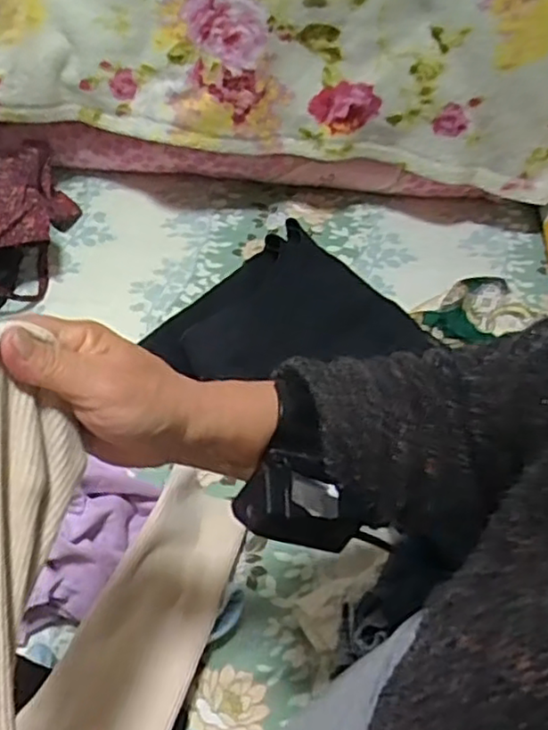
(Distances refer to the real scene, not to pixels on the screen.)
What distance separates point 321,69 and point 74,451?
58.7cm

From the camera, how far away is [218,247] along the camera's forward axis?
2.729 ft

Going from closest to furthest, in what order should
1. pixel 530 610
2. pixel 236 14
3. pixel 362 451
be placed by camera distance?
1. pixel 530 610
2. pixel 362 451
3. pixel 236 14

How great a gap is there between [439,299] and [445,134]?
0.194 meters

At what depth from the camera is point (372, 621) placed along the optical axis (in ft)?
1.909

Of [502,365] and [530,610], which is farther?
[502,365]

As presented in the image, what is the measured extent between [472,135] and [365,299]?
0.770 feet

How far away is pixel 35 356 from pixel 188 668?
0.336m

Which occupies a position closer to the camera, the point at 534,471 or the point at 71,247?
the point at 534,471

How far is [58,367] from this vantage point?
0.309 metres

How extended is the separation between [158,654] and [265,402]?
0.899 ft

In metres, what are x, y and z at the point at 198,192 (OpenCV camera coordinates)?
(-0.102, -0.234, 0.883)

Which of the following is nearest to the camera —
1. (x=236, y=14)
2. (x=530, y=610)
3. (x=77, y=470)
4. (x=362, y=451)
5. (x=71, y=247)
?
(x=530, y=610)

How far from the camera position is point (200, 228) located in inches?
33.55

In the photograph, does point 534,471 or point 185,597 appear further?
point 185,597

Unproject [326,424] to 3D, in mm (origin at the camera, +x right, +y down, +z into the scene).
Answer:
(28, 32, 375)

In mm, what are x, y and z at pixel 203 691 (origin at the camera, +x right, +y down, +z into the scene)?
(-58, 261, 565)

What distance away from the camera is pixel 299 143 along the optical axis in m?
0.791

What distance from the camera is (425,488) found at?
0.396 metres

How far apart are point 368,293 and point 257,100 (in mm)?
258

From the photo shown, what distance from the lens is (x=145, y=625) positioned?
54.5 cm

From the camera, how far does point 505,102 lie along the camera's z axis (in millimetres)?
762

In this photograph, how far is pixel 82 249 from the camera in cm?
80.4
